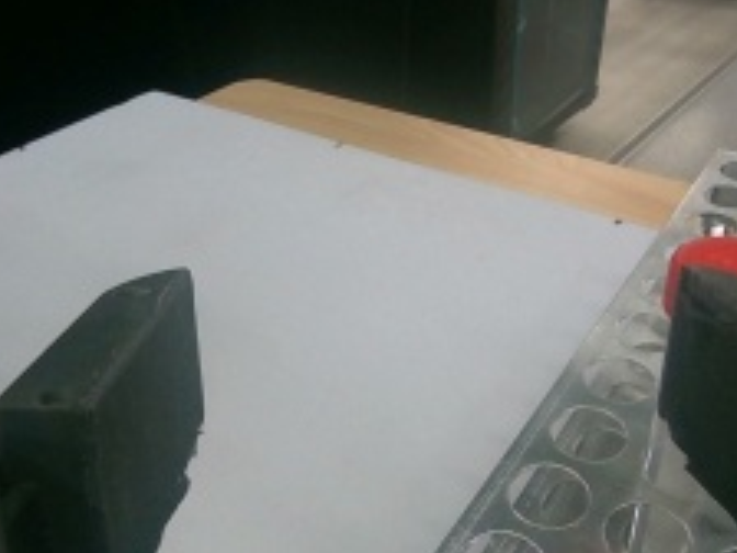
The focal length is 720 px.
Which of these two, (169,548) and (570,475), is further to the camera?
(169,548)

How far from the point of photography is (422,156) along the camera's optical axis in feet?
1.719

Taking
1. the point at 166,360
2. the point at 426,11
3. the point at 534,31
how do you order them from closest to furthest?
the point at 166,360
the point at 426,11
the point at 534,31

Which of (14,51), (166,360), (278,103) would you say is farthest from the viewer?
(14,51)

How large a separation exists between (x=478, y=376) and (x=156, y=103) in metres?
0.397

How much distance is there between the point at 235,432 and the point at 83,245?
0.606ft

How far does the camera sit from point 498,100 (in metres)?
1.609

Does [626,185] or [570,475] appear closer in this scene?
[570,475]

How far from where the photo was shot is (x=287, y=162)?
48.4 cm

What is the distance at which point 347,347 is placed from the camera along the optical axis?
0.328 m

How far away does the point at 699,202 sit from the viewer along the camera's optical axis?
0.271 meters

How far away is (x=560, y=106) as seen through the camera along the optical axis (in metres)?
1.946

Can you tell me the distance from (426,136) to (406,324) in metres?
0.250

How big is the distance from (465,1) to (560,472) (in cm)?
141.1

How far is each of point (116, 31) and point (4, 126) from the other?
229 millimetres

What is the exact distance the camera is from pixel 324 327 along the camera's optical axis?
1.115 feet

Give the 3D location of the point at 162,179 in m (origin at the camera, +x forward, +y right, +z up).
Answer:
(0.477, -0.135, 0.063)

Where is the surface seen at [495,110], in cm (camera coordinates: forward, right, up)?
(161.5, 28.3, 36.8)

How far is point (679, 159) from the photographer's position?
1965 mm

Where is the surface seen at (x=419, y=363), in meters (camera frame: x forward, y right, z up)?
(0.315, 0.023, -0.039)

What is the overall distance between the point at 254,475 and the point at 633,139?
203.8 cm

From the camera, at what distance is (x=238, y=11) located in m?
1.251

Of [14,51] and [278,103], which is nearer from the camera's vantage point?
[278,103]
